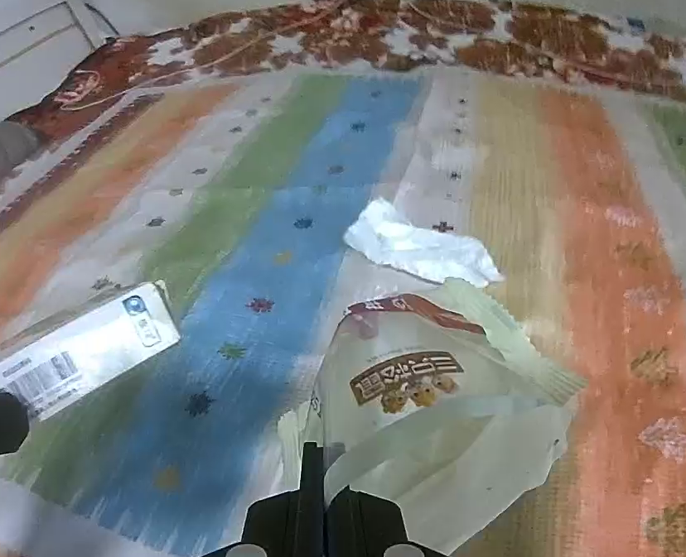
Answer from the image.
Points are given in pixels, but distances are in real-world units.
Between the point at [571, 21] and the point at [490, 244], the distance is 77.9 cm.
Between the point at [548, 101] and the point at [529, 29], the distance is 31.9 cm.
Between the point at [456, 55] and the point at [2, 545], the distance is 98.0 cm.
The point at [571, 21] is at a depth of 91.0 cm.
